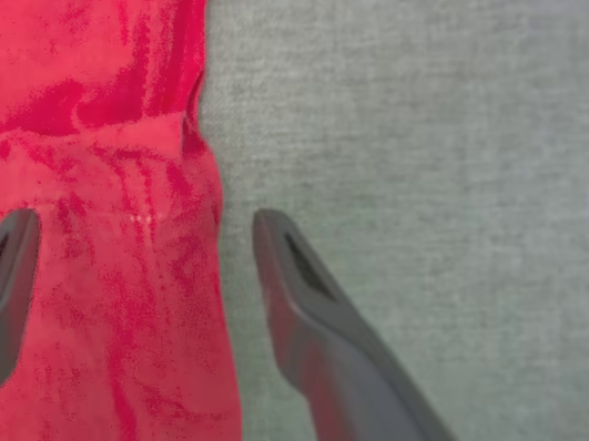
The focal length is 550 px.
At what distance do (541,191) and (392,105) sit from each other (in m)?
0.038

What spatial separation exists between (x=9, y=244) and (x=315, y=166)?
0.236 feet

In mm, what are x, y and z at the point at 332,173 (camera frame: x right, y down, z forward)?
(8, -11, 132)

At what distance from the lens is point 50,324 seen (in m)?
0.117

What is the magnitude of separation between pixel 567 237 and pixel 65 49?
12.1cm

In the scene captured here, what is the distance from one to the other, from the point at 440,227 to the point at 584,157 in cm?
3.6

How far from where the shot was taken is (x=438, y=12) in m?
0.136

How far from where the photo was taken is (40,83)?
113 mm

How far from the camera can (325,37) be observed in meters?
0.131

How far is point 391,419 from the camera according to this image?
7.4cm

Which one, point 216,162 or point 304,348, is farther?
point 216,162

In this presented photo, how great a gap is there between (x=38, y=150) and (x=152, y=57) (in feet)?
0.110

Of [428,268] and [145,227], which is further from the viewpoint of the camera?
[428,268]

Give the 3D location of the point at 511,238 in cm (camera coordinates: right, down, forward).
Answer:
(4.7, 0.4, 13.9)

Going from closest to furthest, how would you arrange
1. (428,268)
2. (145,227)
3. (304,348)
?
1. (304,348)
2. (145,227)
3. (428,268)

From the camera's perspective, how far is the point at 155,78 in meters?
0.119

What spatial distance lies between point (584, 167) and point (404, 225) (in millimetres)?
42

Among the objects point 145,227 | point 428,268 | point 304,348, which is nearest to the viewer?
point 304,348

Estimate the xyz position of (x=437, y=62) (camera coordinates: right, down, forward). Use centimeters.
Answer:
(3.2, -3.6, 13.6)

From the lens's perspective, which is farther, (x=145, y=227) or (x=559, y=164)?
(x=559, y=164)

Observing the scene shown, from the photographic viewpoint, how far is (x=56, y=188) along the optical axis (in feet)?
0.367

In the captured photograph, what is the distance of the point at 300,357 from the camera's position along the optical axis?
87 millimetres

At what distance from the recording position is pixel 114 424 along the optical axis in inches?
4.82
